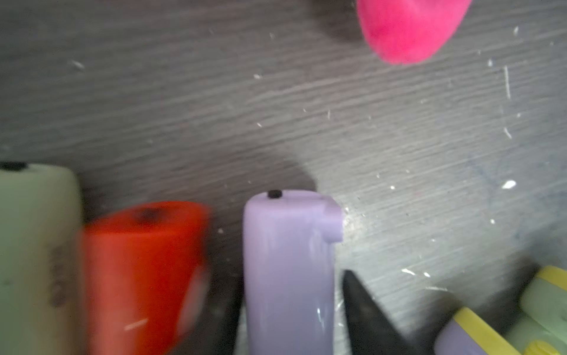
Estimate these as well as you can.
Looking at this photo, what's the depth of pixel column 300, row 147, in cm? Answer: That's 9.4cm.
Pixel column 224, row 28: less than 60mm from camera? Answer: no
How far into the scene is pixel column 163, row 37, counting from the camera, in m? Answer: Approximately 0.078m.
